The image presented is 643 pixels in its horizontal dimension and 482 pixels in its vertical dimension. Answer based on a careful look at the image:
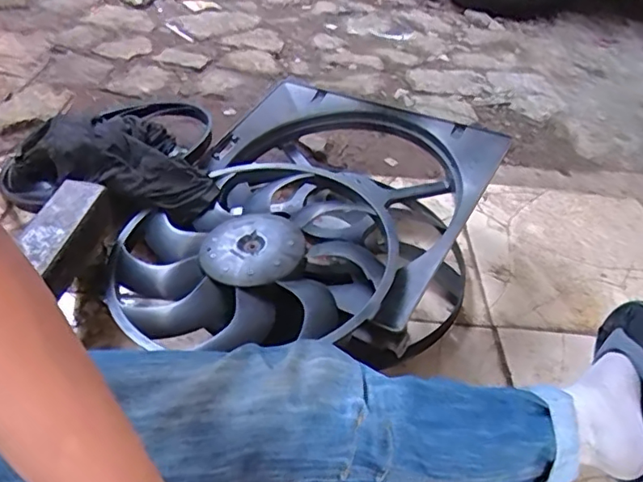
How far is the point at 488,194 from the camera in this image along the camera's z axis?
3.706 ft

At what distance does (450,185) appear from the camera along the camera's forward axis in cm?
91.4

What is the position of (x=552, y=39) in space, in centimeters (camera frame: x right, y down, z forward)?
(72.1, -63.1, 175.1)

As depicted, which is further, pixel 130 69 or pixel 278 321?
pixel 130 69

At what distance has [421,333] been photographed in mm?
856

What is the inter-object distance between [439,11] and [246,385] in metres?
1.745

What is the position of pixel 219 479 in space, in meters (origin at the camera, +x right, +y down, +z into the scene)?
(-0.080, 0.187, 0.438)

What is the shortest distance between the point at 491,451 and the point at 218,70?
112.0 centimetres

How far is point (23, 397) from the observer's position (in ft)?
0.966

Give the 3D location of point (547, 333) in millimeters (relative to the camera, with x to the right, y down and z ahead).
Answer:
(345, 142, 855)

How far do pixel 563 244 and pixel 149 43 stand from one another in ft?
3.713

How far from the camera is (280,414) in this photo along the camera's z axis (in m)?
0.460

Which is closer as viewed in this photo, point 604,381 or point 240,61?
point 604,381

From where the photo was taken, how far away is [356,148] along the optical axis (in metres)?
1.212

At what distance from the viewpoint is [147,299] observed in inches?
29.80

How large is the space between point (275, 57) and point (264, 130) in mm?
578

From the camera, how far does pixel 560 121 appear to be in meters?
1.352

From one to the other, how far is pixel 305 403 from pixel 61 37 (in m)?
1.309

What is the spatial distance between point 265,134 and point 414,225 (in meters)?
0.322

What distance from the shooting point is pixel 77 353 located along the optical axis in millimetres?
325

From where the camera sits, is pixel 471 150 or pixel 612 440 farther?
pixel 471 150

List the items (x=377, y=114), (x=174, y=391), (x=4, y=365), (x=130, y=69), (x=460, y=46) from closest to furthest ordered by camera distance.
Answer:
(x=4, y=365)
(x=174, y=391)
(x=377, y=114)
(x=130, y=69)
(x=460, y=46)

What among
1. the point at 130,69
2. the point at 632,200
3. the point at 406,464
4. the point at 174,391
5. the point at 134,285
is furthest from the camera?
the point at 130,69
